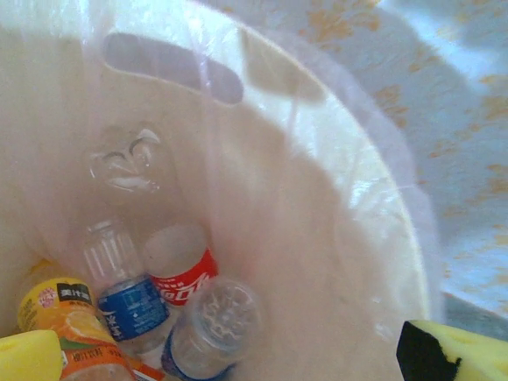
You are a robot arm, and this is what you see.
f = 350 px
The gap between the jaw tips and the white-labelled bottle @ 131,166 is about 181 mm.
